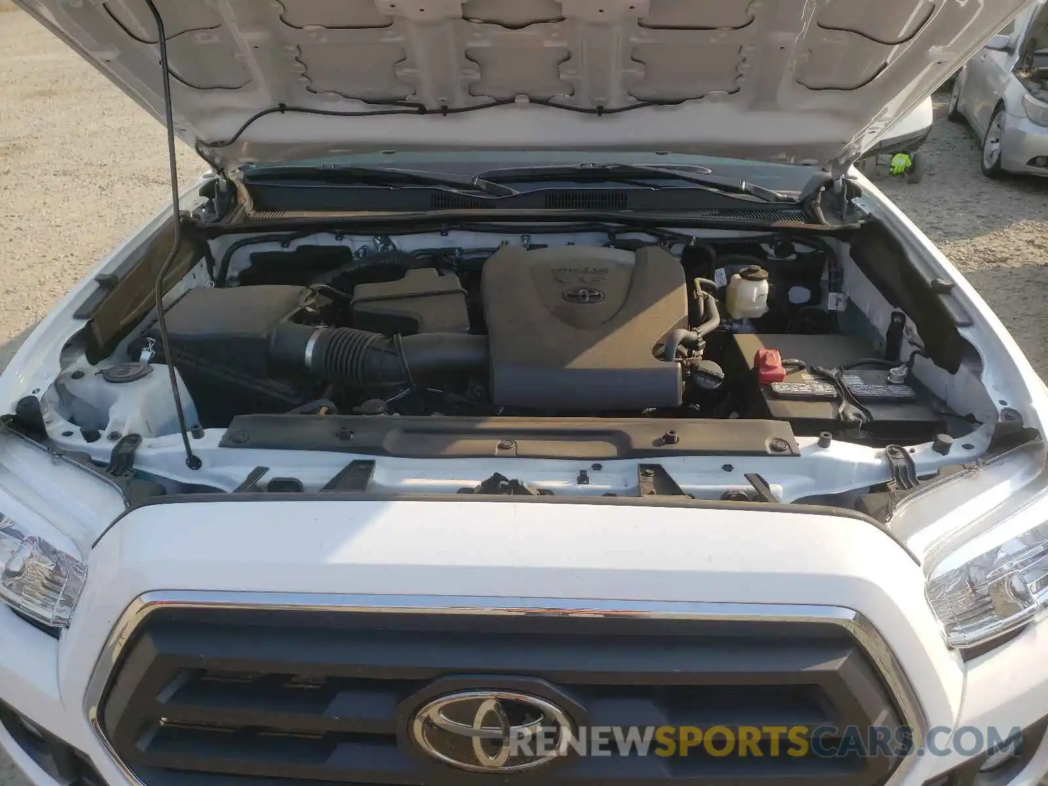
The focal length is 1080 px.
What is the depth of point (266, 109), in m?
2.160
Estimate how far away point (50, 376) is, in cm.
176.0
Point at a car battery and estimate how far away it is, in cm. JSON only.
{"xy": [825, 394], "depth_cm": 174.9}
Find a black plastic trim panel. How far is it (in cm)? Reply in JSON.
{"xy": [505, 436], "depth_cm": 158.4}
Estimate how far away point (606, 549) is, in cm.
133.6
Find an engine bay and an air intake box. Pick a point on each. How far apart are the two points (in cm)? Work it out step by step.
Engine bay: pixel (527, 333), depth ≈ 174.7 cm
Air intake box: pixel (230, 350), depth ≈ 183.6 cm
Difference across the image ≈ 50.6 cm
Depth difference = 183.6 - 174.7 = 8.9 cm
Straight-line distance = √(difference across the image² + depth difference²) = √(50.6² + 8.9²) = 51.4 cm
